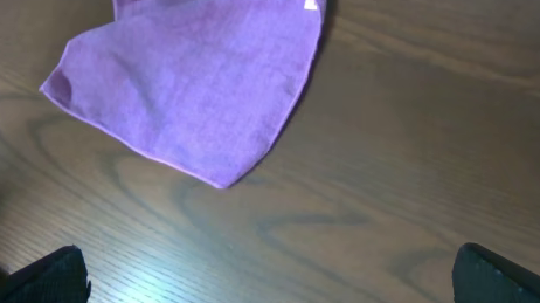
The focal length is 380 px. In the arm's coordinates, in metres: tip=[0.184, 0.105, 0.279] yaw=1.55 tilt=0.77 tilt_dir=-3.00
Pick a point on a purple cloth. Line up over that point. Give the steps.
Purple cloth: at (182, 77)
Spot straight below the gripper: (309, 267)
Gap right in the picture ≈ -0.143 m
Gap up in the picture ≈ 0.211 m
Picture right, in the arm's axes = (cos(yaw), sin(yaw)) = (cos(1.55), sin(1.55)) = (0.021, 1.000)
Picture up, in the arm's axes = (-sin(yaw), cos(yaw)) = (-1.000, 0.021)
Move = gap right × picture right + gap up × picture up = -0.143 × (0.021, 1.000) + 0.211 × (-1.000, 0.021) = (-0.214, -0.139) m
Goal = tip + move = (0.184, 0.105) + (-0.214, -0.139) = (-0.030, -0.034) m
Length of the move = √((-0.214)² + (-0.139)²) = 0.255 m
Lined up before the move (within 0.02 m)? 0.255 ≥ 0.02, so no
